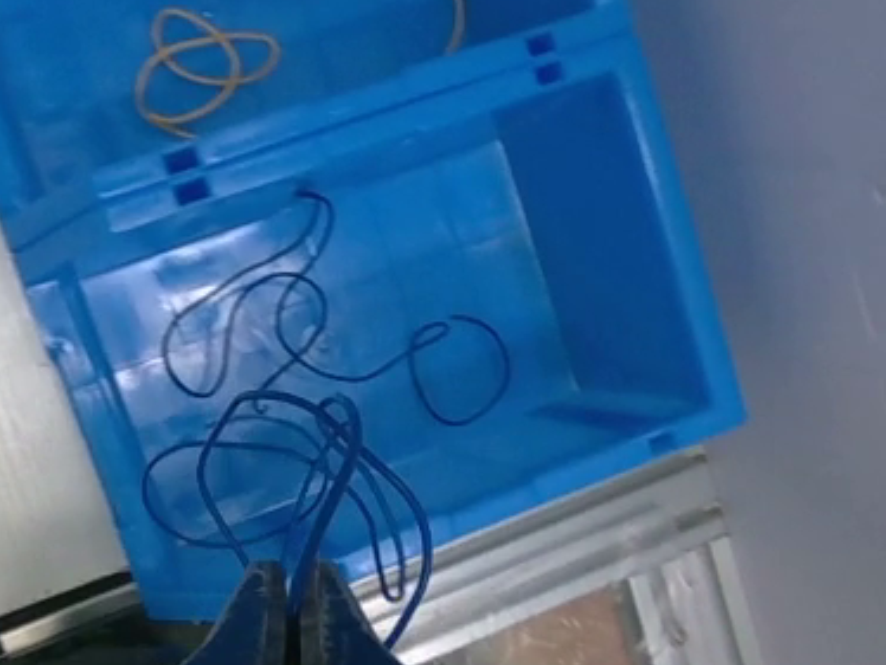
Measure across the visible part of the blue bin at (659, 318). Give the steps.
Actual span: about 23.9 cm
Edge pixels: (88, 435), (688, 225)
Span in pixels = sqrt((688 - 88)^2 + (435 - 225)^2) = 636 px
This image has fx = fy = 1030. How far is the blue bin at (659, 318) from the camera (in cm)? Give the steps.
Distance = focal length * actual span / span in pixels = 1030 * 23.9 / 636 = 38.7 cm
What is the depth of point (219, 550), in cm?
42.1
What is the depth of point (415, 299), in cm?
47.0
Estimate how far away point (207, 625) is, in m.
0.458
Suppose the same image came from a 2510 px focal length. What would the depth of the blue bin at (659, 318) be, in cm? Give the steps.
Distance = focal length * actual span / span in pixels = 2510 * 23.9 / 636 = 94.3 cm
